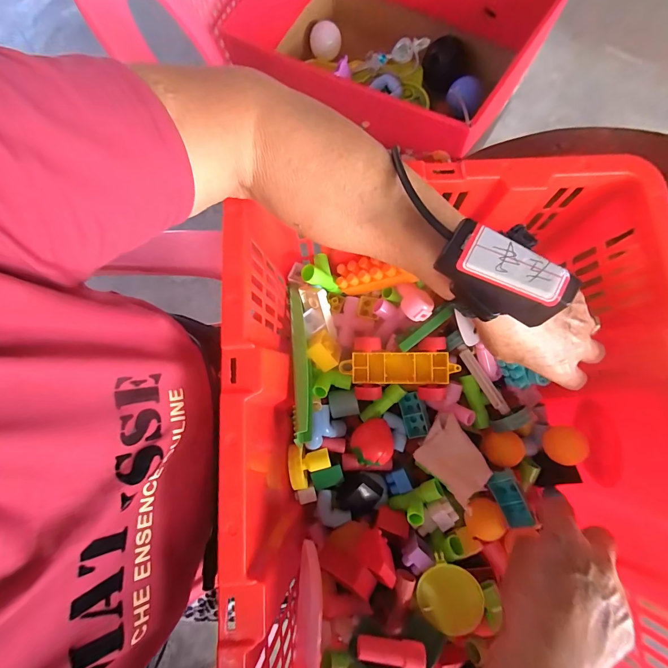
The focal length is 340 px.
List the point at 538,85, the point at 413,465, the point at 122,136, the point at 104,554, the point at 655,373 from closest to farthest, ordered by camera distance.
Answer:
the point at 122,136 → the point at 104,554 → the point at 655,373 → the point at 413,465 → the point at 538,85

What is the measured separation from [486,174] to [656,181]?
0.133 meters

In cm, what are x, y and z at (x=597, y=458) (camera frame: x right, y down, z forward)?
(25.0, 11.8, 32.2)

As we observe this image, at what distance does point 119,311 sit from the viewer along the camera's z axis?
8.52 inches

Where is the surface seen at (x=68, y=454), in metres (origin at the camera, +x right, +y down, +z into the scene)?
(-0.145, 0.065, 0.185)

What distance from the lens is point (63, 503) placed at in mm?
181

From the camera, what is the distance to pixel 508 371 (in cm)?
34.4

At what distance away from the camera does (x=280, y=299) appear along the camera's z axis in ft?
1.139

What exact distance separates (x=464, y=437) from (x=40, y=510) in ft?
1.040

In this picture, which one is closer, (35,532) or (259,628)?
(35,532)

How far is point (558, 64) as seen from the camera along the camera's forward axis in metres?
1.126

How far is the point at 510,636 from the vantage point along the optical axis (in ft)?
0.695

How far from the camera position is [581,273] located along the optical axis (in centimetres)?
33.0

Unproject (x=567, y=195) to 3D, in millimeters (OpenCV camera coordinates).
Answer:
(205, -122, 299)

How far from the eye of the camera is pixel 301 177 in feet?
0.710

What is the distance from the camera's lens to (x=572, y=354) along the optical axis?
0.854 feet

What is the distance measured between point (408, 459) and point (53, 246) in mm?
354

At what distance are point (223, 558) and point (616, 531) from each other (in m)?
0.329

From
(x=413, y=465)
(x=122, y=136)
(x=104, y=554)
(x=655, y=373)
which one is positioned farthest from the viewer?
(x=413, y=465)

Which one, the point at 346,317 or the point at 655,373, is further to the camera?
the point at 346,317

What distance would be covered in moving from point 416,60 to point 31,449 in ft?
2.369

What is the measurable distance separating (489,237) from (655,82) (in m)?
1.522

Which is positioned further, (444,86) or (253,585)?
(444,86)
